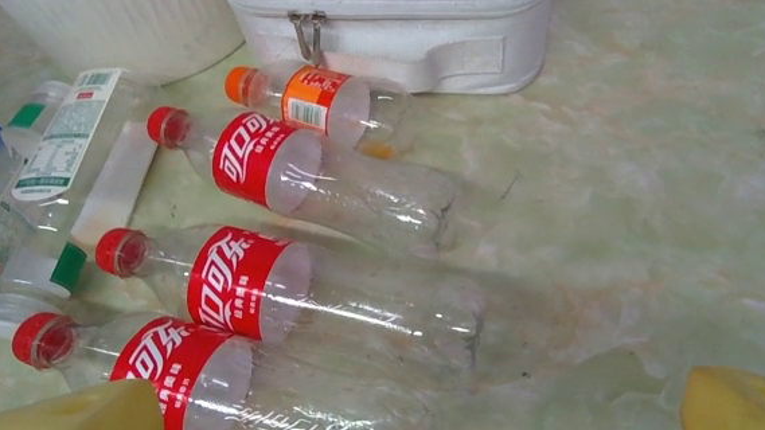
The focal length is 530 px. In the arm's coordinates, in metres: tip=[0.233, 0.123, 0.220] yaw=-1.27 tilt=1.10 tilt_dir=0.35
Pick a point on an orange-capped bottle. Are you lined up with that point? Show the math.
Orange-capped bottle: at (319, 101)
Spot straight below the gripper: below the image
Gap right in the image: about -0.080 m
Gap up in the image: about 0.249 m
Image right, in the arm's axes = (cos(yaw), sin(yaw)) = (cos(-1.27), sin(-1.27)) = (0.296, -0.955)
Image up, in the arm's axes = (-sin(yaw), cos(yaw)) = (0.955, 0.296)
Move = gap right * image right + gap up * image up = -0.080 * (0.296, -0.955) + 0.249 * (0.955, 0.296) = (0.214, 0.150) m
New position = tip + move = (0.233, 0.123) + (0.214, 0.150) = (0.447, 0.273) m
Distance to move = sqrt(0.214^2 + 0.150^2) = 0.261 m
Lined up (within 0.02 m)? 0.261 >= 0.02, so no
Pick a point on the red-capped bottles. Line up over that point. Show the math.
Red-capped bottles: at (312, 289)
Spot straight below the gripper: below the image
Gap right in the image: about -0.072 m
Gap up in the image: about 0.107 m
Image right, in the arm's axes = (cos(yaw), sin(yaw)) = (cos(-1.27), sin(-1.27)) = (0.296, -0.955)
Image up, in the arm's axes = (-sin(yaw), cos(yaw)) = (0.955, 0.296)
Move = gap right * image right + gap up * image up = -0.072 * (0.296, -0.955) + 0.107 * (0.955, 0.296) = (0.081, 0.100) m
New position = tip + move = (0.233, 0.123) + (0.081, 0.100) = (0.314, 0.223) m
Distance to move = sqrt(0.081^2 + 0.100^2) = 0.129 m
Lined up already (within 0.02 m)? 0.129 >= 0.02, so no
